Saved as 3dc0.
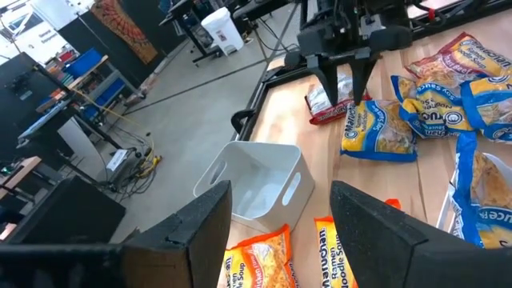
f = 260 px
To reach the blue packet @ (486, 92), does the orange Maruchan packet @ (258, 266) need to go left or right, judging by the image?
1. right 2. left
1
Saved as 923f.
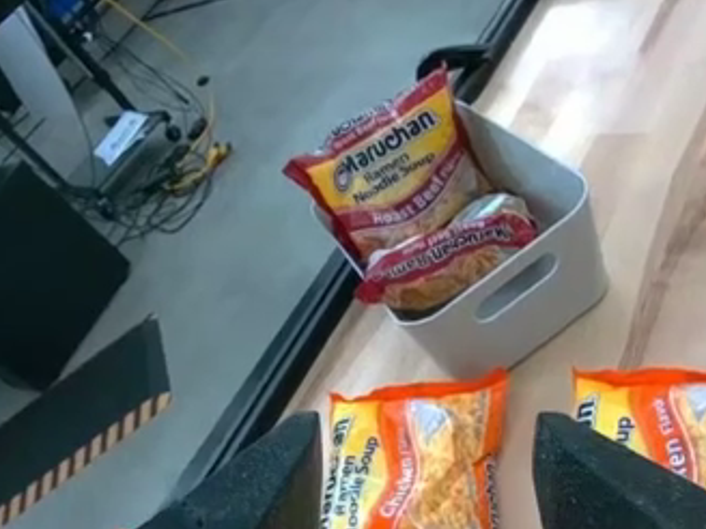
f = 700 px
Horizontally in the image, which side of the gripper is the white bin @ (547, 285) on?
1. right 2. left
1
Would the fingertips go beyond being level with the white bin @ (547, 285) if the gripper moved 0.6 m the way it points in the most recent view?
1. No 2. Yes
2
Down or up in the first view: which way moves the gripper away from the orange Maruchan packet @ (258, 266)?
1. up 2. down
1
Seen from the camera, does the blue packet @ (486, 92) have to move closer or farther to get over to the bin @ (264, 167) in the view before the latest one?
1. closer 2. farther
2
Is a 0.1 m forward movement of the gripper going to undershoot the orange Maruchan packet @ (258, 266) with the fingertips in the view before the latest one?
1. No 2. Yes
2
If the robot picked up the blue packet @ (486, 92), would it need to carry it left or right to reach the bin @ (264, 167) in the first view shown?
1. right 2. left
2
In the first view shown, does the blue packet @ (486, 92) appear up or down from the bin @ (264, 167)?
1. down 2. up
2
